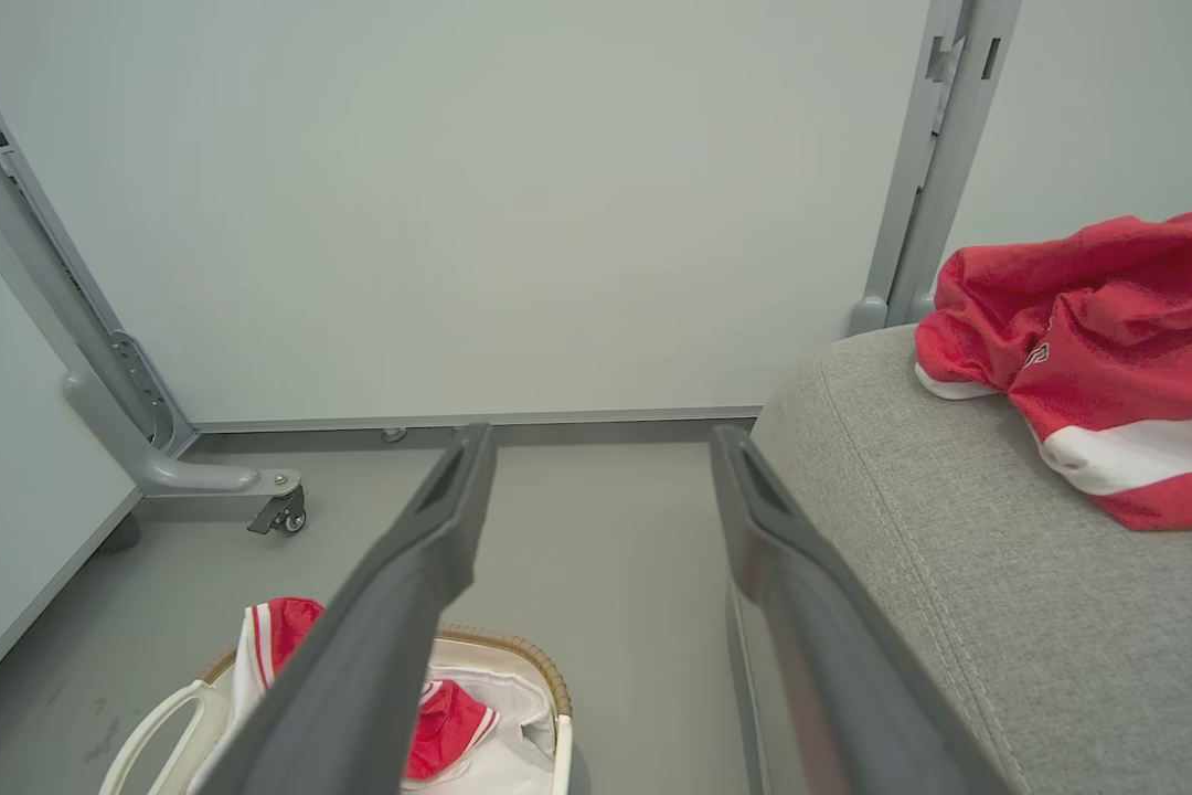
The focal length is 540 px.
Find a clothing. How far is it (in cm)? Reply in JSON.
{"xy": [1120, 321], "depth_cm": 22.0}
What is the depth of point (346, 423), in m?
0.81
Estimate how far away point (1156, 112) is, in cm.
51.3
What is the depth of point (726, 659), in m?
0.55
